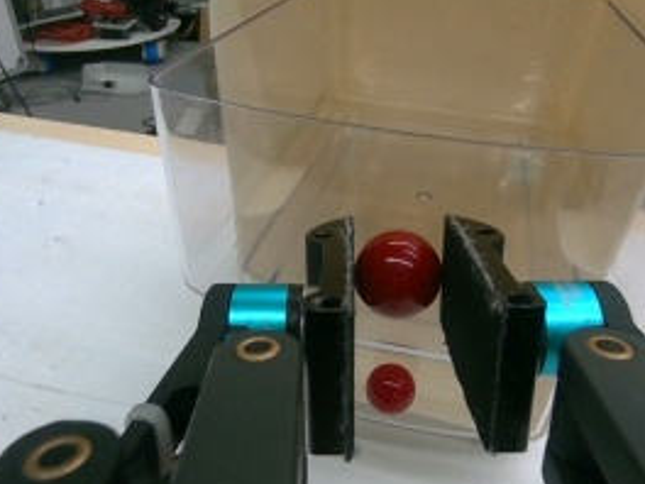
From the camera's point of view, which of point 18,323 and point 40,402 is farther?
point 18,323

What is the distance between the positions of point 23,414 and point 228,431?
22.5 cm

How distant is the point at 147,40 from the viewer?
2580 mm

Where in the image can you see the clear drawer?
(196, 196)

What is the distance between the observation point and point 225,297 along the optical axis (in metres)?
0.086

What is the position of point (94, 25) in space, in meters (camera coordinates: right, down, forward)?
(-1.108, -1.053, 2.621)

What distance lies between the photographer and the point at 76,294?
0.302 metres

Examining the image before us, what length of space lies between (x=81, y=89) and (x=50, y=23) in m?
0.417

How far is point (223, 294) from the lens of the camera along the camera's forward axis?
8.6 centimetres

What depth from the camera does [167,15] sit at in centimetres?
280.0

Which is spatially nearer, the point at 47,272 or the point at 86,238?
the point at 47,272

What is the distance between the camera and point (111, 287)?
307 mm

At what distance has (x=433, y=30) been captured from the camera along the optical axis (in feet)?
0.965

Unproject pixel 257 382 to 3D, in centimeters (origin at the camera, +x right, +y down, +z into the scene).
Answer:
(-0.7, 1.6, 6.2)

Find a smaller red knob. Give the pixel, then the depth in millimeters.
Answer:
(389, 389), 178 millimeters

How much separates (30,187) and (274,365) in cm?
40.0

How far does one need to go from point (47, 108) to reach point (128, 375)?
2.344 m

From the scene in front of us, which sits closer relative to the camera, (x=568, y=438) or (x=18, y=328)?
(x=568, y=438)

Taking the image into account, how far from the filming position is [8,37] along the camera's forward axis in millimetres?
2276
